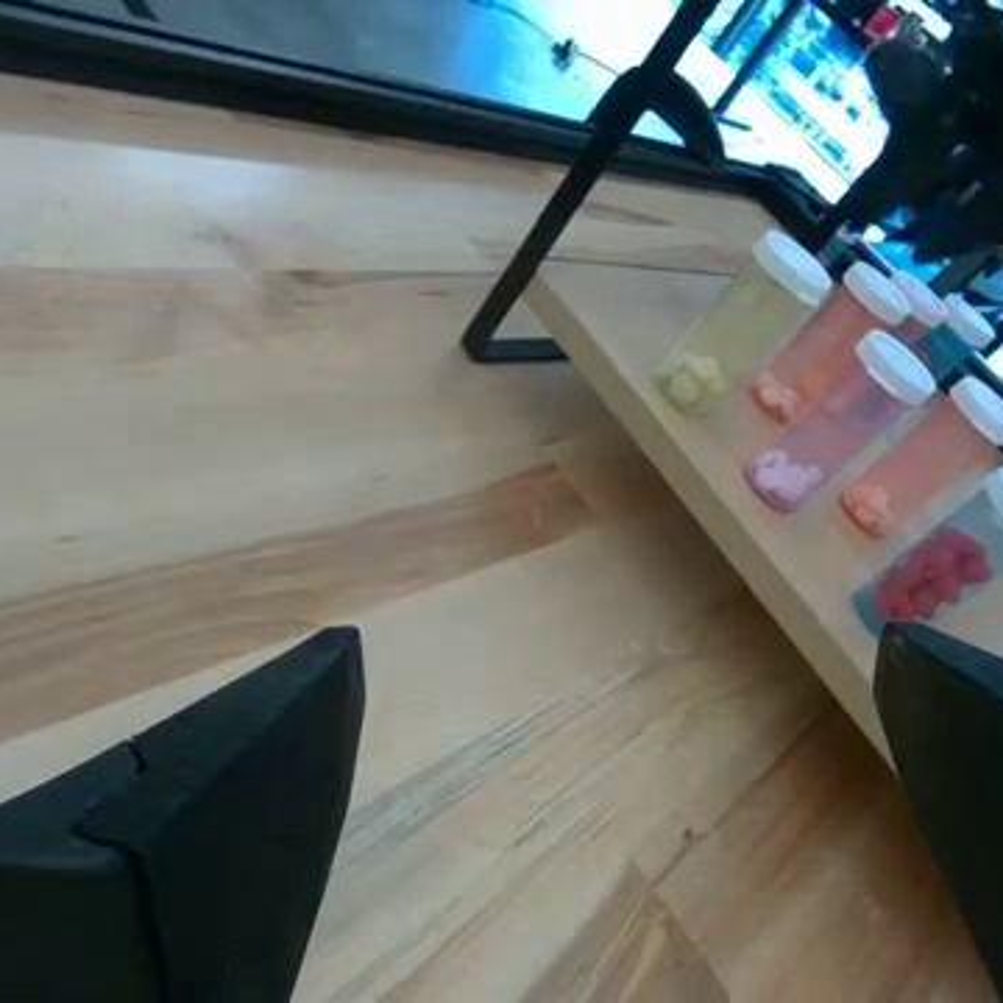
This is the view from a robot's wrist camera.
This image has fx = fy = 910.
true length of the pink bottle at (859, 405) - 63 millimeters
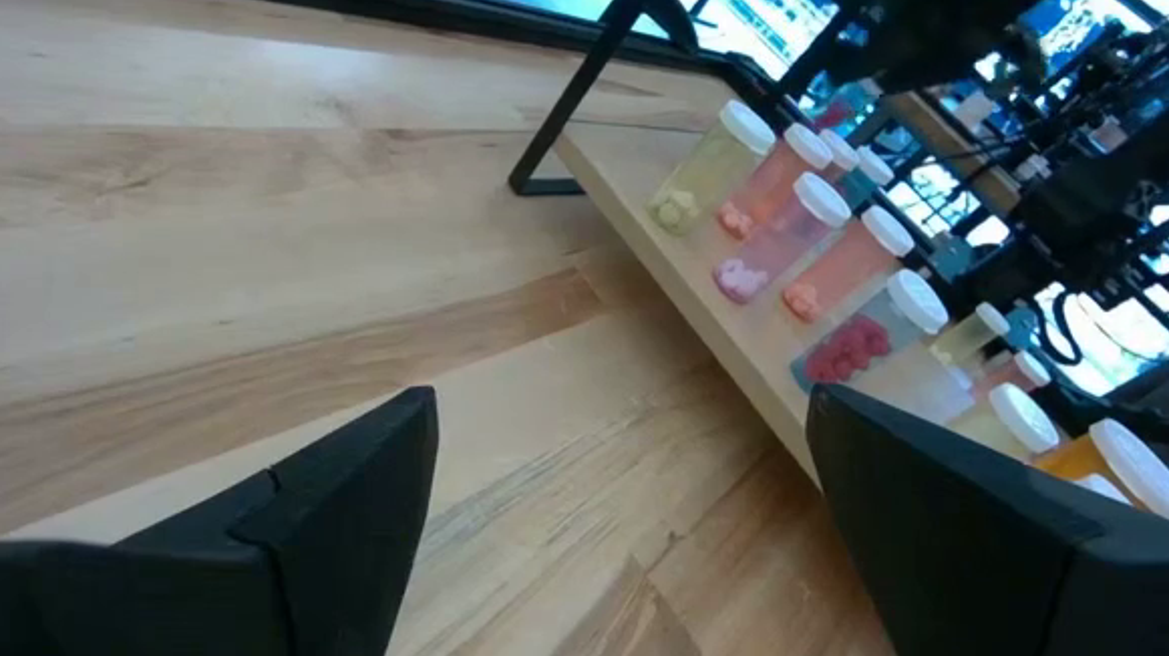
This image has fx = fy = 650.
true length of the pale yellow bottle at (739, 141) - 64 millimeters
